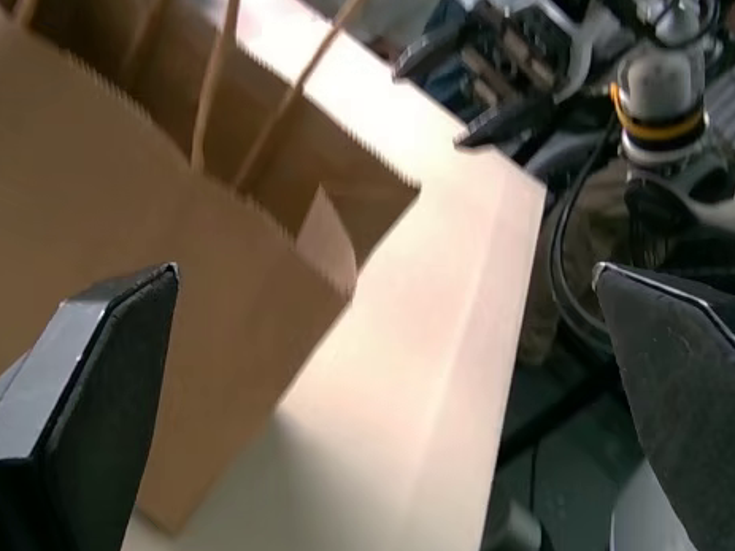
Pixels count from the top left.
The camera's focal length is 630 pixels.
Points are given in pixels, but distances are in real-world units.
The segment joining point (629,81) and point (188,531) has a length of 41 cm.
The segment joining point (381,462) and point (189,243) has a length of 17 cm.
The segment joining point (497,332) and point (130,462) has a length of 41 cm.
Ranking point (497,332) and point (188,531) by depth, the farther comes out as point (497,332).
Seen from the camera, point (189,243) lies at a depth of 19 cm.
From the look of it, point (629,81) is 45 cm from the camera.
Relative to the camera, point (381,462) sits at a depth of 32 cm.
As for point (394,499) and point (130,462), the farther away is point (394,499).
